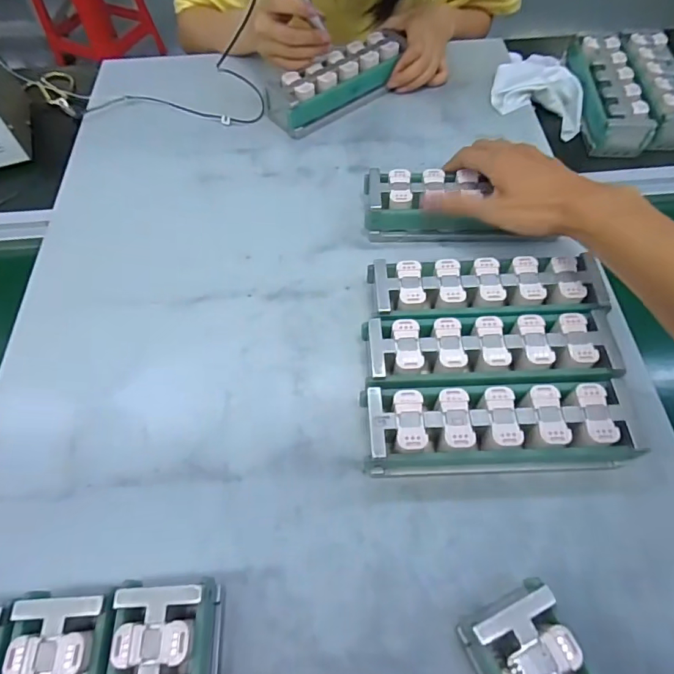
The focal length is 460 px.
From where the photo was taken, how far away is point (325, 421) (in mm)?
371

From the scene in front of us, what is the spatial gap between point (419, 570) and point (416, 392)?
12.3cm

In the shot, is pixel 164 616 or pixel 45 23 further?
pixel 45 23

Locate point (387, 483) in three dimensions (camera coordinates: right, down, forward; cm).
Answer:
(3.8, 11.1, 34.8)

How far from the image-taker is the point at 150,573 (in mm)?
327

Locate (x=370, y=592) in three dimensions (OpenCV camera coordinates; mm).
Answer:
(23, 174, 314)

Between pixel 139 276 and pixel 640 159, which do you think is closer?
pixel 139 276

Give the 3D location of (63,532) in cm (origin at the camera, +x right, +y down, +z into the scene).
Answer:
(-20.0, 14.3, 33.5)

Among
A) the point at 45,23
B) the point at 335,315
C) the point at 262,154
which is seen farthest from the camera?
the point at 45,23

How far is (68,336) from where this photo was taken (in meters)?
0.408

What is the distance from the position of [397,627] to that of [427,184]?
0.371 metres

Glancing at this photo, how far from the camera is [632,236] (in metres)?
0.319

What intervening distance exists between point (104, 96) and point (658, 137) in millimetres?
690

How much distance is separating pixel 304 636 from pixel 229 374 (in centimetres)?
20.2

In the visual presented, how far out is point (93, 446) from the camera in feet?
1.205

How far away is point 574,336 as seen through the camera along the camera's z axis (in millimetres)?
356

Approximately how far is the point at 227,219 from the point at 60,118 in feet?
1.126

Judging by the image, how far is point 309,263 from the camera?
0.456m

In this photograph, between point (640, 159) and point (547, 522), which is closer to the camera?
point (547, 522)

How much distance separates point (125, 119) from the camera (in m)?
0.572

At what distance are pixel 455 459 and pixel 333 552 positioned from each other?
4.27 inches

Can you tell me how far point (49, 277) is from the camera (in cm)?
43.9

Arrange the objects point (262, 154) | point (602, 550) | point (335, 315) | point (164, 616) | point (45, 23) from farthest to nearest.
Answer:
point (45, 23), point (262, 154), point (335, 315), point (602, 550), point (164, 616)
